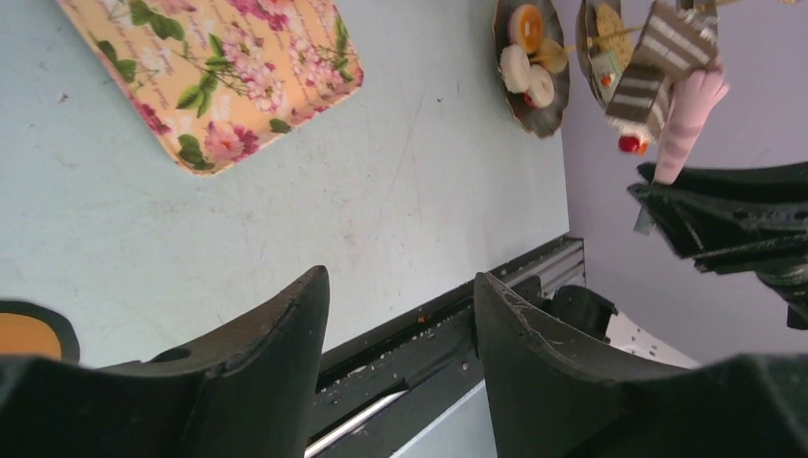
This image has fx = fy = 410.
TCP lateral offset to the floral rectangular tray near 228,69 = 14.5 centimeters left
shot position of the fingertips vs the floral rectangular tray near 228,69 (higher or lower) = lower
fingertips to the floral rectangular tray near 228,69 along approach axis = 23.6 centimeters
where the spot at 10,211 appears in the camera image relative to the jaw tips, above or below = above
